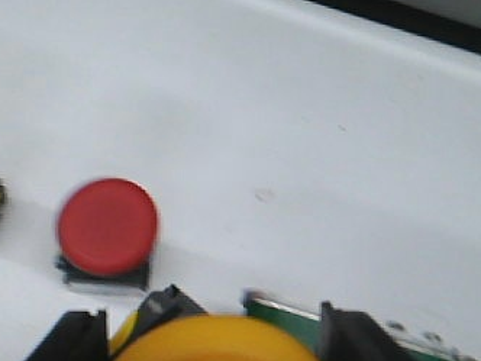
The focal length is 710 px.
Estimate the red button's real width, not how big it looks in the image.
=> 1.4 inches.
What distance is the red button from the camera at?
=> 10.3 inches.
